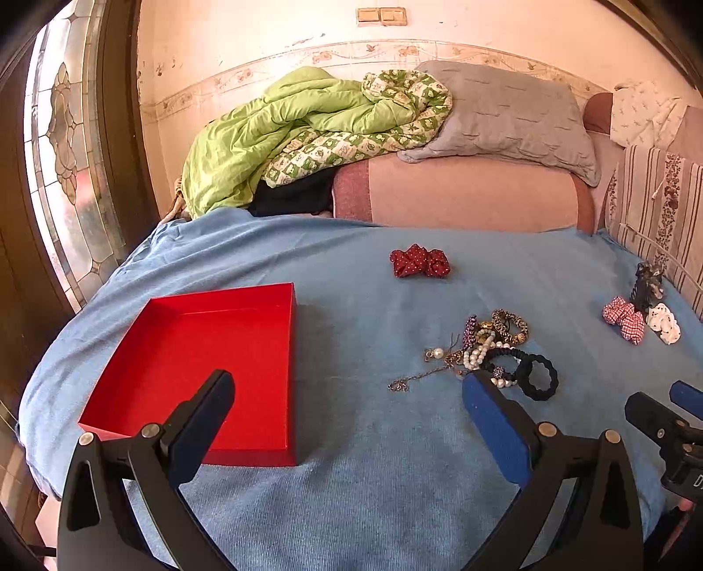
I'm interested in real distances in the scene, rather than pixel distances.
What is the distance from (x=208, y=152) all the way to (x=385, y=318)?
0.72 meters

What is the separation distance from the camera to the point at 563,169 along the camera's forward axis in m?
0.56

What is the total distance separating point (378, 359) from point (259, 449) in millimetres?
159

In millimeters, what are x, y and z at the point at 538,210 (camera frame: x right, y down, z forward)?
(517, -226, 581)

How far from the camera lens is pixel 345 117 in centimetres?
59.9

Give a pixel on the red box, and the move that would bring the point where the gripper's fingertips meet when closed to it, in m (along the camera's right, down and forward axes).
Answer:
[211,352], offset (-0.166, 0.036, 0.159)

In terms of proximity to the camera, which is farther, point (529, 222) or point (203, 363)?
point (529, 222)

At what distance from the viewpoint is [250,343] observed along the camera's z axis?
0.30m

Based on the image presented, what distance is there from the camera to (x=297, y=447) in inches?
7.68

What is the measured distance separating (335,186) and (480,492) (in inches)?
27.98

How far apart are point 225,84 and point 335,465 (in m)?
1.19

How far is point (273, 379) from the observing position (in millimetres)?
257

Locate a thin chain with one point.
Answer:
(397,384)

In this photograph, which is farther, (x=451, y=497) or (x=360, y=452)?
(x=360, y=452)

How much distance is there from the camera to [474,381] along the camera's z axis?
9.7 centimetres

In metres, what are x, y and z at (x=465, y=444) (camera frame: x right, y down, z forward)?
(0.096, 0.125, 0.183)

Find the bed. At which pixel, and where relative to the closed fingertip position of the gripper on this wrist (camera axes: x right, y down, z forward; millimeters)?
(352, 505), offset (2, 118, 20)

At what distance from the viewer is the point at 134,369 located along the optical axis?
0.831 feet

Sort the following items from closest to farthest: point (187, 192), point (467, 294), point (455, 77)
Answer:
point (467, 294)
point (455, 77)
point (187, 192)

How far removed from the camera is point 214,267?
480 mm
